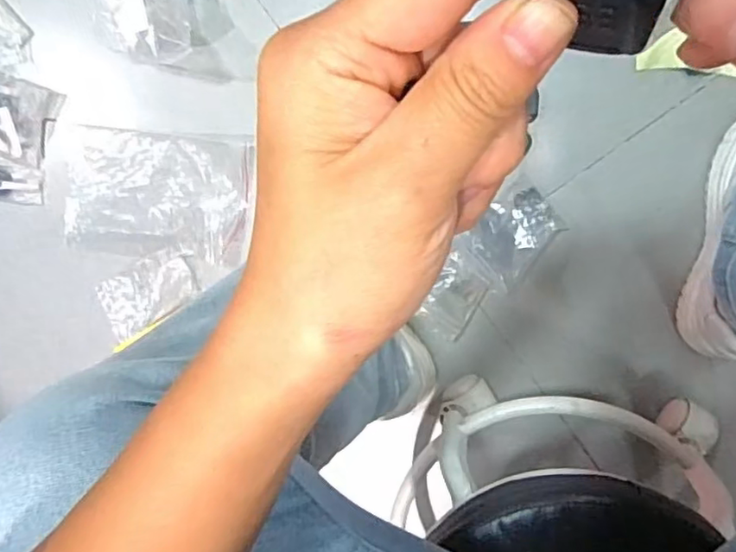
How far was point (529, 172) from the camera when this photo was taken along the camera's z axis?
630 mm

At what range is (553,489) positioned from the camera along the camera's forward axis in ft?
1.493

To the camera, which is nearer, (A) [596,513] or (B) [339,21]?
(B) [339,21]

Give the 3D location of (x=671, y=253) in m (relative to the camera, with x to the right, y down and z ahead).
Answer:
(0.320, -0.024, 0.605)

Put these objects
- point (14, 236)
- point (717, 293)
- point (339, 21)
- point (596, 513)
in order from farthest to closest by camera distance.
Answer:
point (14, 236) > point (717, 293) > point (596, 513) > point (339, 21)

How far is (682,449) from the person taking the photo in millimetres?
557

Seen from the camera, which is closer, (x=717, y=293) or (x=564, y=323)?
(x=717, y=293)

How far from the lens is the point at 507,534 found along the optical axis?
43.5cm

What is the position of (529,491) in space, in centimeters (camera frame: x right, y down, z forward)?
(12.7, 16.5, 45.9)

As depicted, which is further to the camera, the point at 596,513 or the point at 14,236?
the point at 14,236

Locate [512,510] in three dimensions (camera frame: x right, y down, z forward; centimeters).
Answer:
(11.1, 17.6, 44.9)

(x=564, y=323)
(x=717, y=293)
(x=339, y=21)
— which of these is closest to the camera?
(x=339, y=21)

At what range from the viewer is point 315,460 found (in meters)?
0.380

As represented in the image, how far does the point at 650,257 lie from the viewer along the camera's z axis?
0.613m

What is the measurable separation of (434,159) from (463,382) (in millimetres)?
549

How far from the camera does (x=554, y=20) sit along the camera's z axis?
116 mm

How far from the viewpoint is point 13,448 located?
0.809 ft

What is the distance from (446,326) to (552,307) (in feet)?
0.390

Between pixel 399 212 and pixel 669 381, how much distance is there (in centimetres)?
61.0

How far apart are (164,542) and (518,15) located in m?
0.159

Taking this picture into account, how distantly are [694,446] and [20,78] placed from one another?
83.5 cm

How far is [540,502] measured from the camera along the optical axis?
44.8cm

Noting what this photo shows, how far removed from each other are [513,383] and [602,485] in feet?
0.690
